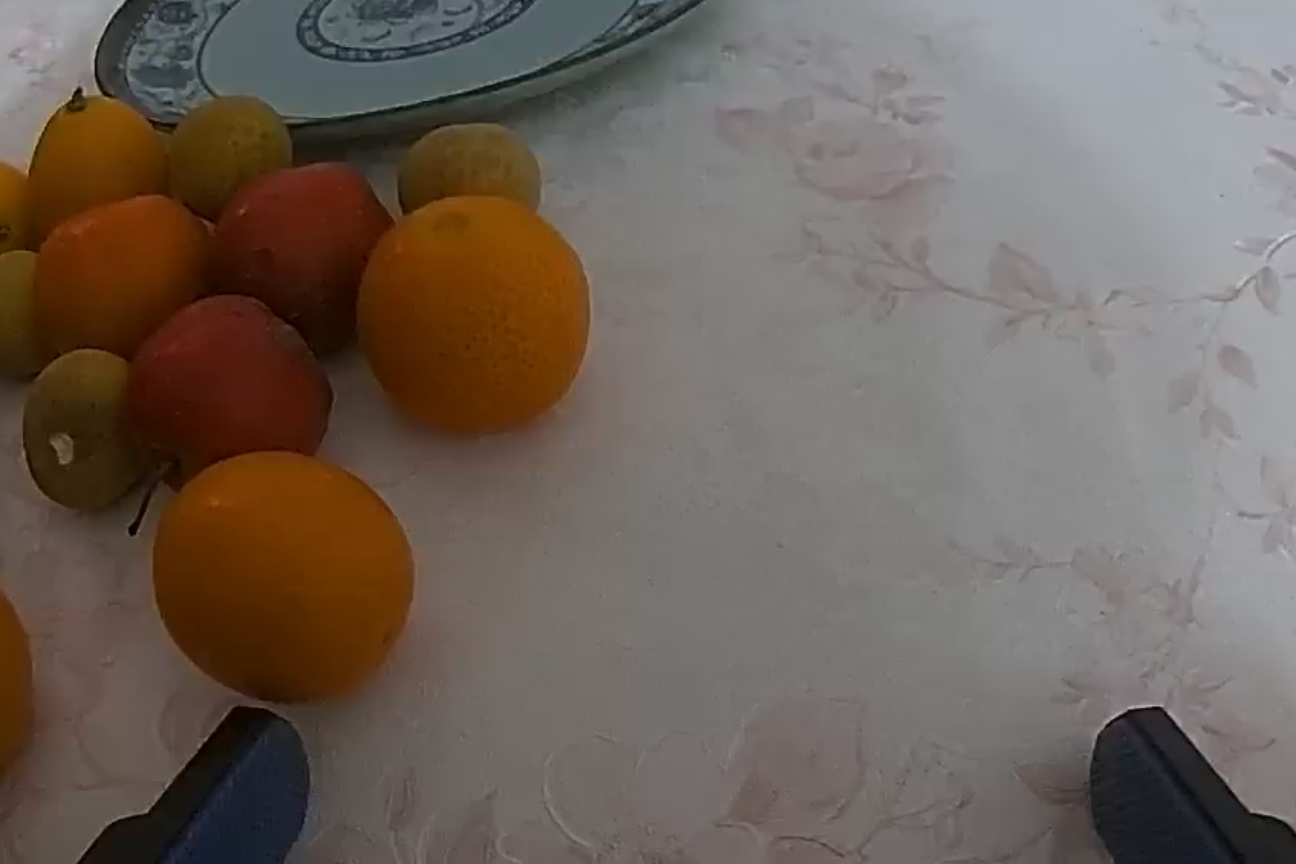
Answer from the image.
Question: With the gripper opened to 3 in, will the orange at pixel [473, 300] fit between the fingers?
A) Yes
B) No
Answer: A) Yes

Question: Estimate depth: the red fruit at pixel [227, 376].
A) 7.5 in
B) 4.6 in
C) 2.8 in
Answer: B) 4.6 in

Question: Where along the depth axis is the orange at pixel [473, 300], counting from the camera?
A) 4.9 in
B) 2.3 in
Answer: A) 4.9 in

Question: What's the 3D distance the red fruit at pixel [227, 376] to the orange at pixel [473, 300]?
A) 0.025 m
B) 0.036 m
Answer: B) 0.036 m

